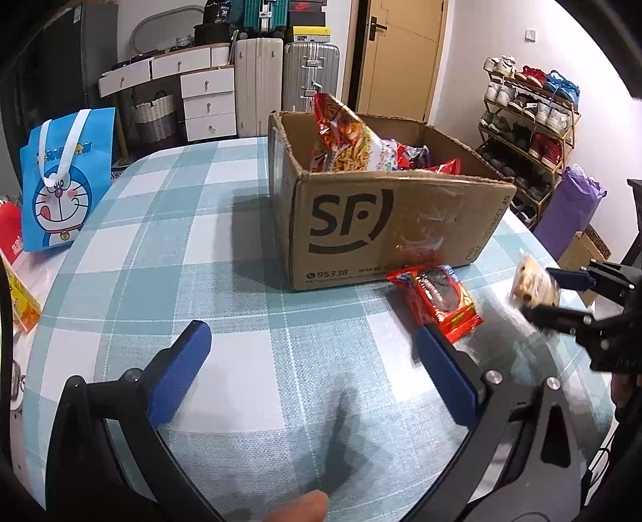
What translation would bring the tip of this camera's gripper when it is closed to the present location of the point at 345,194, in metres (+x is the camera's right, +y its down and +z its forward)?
(0.019, -0.071, 0.021)

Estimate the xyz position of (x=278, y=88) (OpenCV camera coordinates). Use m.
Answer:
(-0.250, -1.140, 1.423)

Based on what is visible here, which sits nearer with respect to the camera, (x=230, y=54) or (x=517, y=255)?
(x=517, y=255)

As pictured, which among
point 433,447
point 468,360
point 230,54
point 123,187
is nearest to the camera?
point 468,360

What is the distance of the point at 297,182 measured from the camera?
143mm

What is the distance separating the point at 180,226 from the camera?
0.278m

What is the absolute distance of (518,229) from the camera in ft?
1.110

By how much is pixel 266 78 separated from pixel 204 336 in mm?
1774

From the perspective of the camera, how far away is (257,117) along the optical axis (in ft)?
5.093

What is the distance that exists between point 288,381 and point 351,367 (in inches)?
1.92

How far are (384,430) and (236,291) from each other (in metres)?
0.173

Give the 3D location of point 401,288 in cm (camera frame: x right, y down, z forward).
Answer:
(8.1, 3.3, 22.1)

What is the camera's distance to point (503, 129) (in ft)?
3.980

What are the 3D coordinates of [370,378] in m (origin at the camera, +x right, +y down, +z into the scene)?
(0.042, 0.095, 0.169)

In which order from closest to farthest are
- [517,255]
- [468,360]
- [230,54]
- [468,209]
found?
[468,360], [468,209], [517,255], [230,54]

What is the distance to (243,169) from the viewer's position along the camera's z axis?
0.389 metres

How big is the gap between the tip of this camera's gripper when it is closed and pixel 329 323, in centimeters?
7.6

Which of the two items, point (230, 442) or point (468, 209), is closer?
point (230, 442)

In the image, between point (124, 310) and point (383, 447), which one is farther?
point (124, 310)

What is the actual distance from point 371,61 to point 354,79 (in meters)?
0.250

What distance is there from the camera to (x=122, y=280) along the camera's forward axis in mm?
210

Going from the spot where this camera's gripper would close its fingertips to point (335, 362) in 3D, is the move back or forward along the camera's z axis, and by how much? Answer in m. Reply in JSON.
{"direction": "forward", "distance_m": 0.047}

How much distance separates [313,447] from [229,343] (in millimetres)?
104

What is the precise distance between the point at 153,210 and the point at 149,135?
1659 mm

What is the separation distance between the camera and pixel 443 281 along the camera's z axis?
0.204m

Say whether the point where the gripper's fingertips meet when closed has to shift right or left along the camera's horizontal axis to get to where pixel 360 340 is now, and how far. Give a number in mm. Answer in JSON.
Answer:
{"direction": "right", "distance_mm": 37}

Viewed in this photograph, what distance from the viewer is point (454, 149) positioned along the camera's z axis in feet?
0.834
